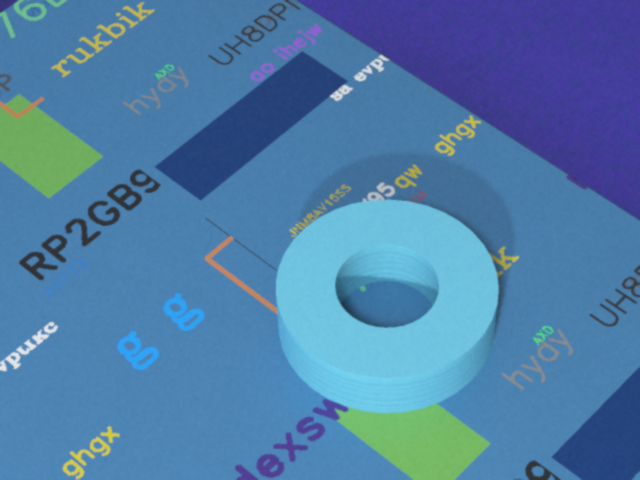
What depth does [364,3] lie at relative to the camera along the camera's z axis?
1861 millimetres

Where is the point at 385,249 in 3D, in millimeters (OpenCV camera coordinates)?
(21, 3, 560)

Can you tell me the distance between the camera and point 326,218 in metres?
0.56

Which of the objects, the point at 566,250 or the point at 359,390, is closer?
the point at 359,390

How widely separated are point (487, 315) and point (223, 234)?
3.84 inches

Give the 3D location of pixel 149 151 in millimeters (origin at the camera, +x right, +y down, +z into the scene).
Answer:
(-58, -30, 609)

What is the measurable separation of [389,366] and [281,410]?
3.8 centimetres

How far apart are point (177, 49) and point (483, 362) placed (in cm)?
17.2

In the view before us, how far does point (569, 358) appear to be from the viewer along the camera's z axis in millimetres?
553

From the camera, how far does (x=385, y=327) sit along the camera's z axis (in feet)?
1.84

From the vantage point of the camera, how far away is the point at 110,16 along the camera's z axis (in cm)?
65.0

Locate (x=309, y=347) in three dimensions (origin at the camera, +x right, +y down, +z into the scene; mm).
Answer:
(-3, 32, 534)

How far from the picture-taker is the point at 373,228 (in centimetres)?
56.2

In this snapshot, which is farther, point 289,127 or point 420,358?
point 289,127

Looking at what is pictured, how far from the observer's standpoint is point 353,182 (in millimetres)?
599

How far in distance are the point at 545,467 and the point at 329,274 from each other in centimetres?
8.8

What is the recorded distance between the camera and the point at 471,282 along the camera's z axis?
54.8 centimetres

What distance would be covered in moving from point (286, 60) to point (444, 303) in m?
0.13

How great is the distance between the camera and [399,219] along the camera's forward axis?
0.56 metres

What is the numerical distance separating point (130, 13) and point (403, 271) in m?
0.16

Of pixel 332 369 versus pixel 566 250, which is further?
pixel 566 250
